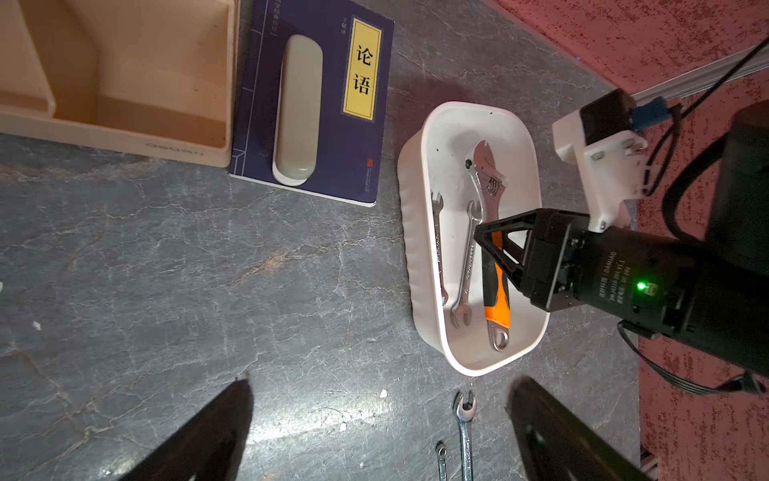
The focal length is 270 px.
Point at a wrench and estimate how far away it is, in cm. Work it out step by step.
Pixel: (460, 311)
Edge pixels: (460, 318), (473, 201)
Size in pixels = sqrt((473 - 460)**2 + (318 - 201)**2) = 118 px
True size ~ 13.7 cm
Distance = focal length * true size / size in pixels = 270 * 13.7 / 118 = 31.3 cm
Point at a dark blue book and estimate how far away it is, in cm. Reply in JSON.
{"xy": [351, 32], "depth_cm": 26.8}
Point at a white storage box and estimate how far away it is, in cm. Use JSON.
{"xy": [460, 124], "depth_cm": 29.3}
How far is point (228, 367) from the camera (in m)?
0.22
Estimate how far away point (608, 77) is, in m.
0.57
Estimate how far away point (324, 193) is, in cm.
25.1
